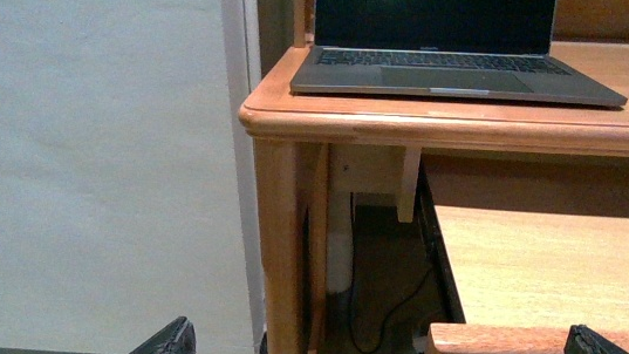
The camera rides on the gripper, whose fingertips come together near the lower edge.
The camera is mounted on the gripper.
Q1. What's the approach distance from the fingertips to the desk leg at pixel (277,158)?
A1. 0.311 m

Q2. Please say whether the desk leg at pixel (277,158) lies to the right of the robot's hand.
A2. No

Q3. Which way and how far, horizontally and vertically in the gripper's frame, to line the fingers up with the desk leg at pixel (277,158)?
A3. Left: 0.061 m, down: 0.072 m

